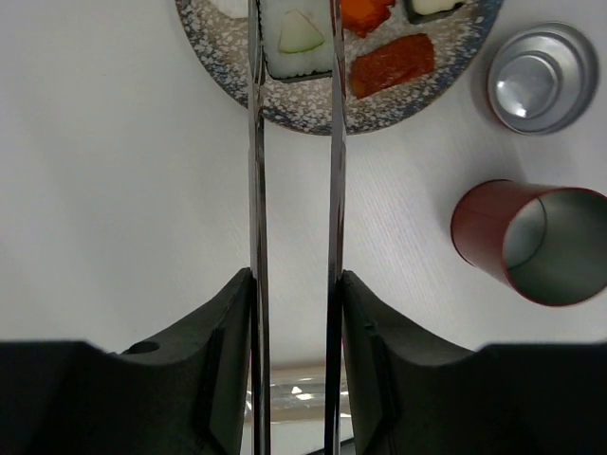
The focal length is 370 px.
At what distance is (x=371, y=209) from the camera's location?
13.59 inches

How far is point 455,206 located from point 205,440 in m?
0.32

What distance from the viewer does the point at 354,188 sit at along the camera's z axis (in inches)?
13.46

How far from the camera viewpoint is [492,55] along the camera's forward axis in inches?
12.50

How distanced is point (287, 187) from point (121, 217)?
0.535 feet

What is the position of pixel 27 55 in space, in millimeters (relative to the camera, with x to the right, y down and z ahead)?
(-250, -159, 331)

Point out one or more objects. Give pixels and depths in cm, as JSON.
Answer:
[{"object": "white sushi block", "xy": [296, 39], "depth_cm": 13.8}, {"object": "speckled plate", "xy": [313, 105], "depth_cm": 32.1}]

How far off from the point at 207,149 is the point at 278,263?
0.12 metres

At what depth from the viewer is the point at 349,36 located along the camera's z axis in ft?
1.02

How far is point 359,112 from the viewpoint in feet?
1.05

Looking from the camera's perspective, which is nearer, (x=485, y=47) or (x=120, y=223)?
(x=485, y=47)

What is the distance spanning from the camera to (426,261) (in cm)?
35.2

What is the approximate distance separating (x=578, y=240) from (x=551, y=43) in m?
0.17

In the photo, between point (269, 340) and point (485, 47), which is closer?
point (485, 47)

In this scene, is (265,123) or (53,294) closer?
(265,123)

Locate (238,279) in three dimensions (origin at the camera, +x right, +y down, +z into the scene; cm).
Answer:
(-2.3, 1.7, 13.0)

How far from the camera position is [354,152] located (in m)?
0.34

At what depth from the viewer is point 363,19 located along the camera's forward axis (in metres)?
0.28
